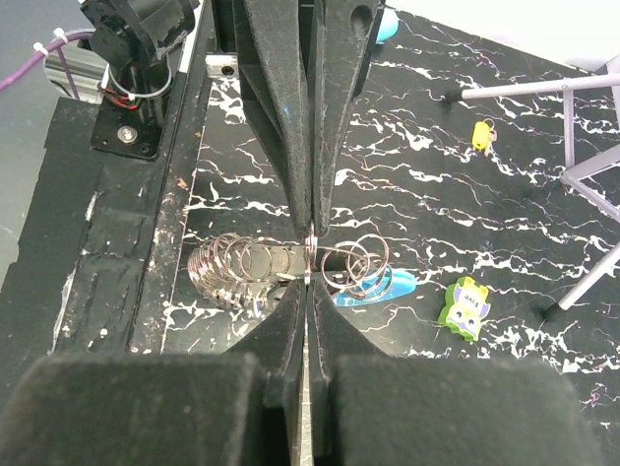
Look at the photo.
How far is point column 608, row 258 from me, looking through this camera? About 463 mm from the camera.
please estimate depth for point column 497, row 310 Close to 507 mm.
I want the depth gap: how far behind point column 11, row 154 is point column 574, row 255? About 178 mm.
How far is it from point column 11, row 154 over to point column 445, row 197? It comes to 516 mm.
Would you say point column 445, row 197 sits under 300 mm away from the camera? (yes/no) No
